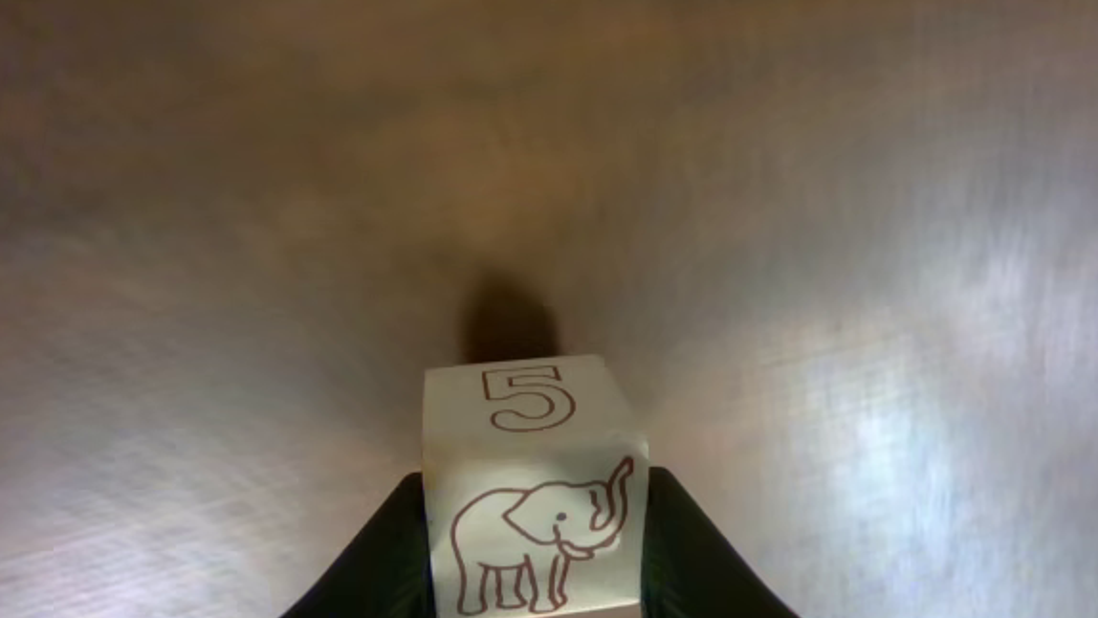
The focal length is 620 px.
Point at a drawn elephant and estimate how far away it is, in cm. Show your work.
Location: (536, 529)
Edge pixels: (458, 566), (622, 526)
Size in the image = sqrt((622 - 458)^2 + (566 - 526)^2) = 169 px
Physical size ≈ 2.4 cm
Distance = focal length * physical size / size in the image = 620 * 2.4 / 169 = 8.8 cm
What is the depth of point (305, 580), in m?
0.127
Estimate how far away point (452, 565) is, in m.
0.086
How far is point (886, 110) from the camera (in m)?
0.114
